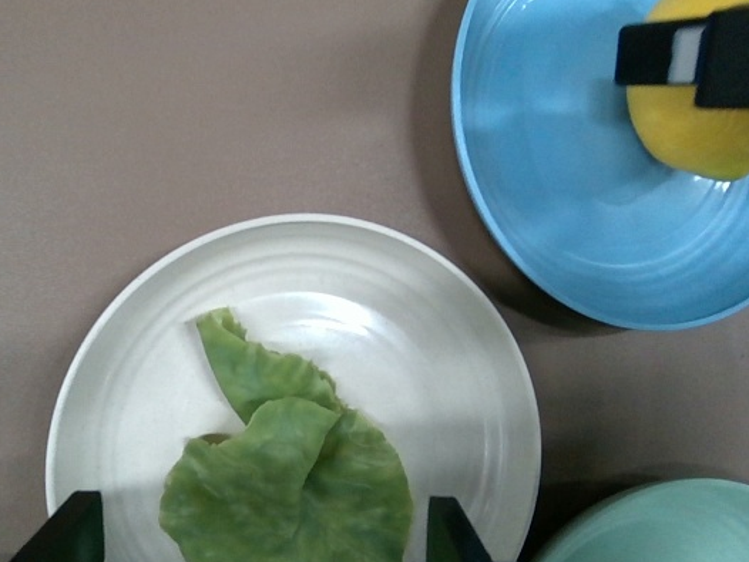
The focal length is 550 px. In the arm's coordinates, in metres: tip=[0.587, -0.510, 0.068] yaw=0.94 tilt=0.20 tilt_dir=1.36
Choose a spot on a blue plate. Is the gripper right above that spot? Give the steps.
Blue plate: at (632, 239)
Going straight down, the gripper lands at: (250, 472)
Error right in the image ≈ 0.184 m
Error up in the image ≈ 0.092 m
Image right, in the arm's axes = (cos(yaw), sin(yaw)) = (cos(0.94), sin(0.94)) = (0.590, 0.808)
Image up, in the arm's axes = (-sin(yaw), cos(yaw)) = (-0.808, 0.590)
Move = error right × image right + error up × image up = 0.184 × (0.590, 0.808) + 0.092 × (-0.808, 0.590) = (0.034, 0.203) m
Goal = tip + move = (0.587, -0.510) + (0.034, 0.203) = (0.621, -0.307) m
Length of the move = √(0.034² + 0.203²) = 0.206 m
Lined up (within 0.02 m)? 0.206 ≥ 0.02, so no
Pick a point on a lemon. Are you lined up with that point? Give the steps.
Lemon: at (705, 142)
Going straight down, the gripper lands at: (250, 472)
Error right in the image ≈ 0.188 m
Error up in the image ≈ 0.129 m
Image right, in the arm's axes = (cos(yaw), sin(yaw)) = (cos(0.94), sin(0.94)) = (0.590, 0.808)
Image up, in the arm's axes = (-sin(yaw), cos(yaw)) = (-0.808, 0.590)
Move = error right × image right + error up × image up = 0.188 × (0.590, 0.808) + 0.129 × (-0.808, 0.590) = (0.007, 0.228) m
Goal = tip + move = (0.587, -0.510) + (0.007, 0.228) = (0.594, -0.282) m
Length of the move = √(0.007² + 0.228²) = 0.228 m
Lined up (within 0.02 m)? 0.228 ≥ 0.02, so no
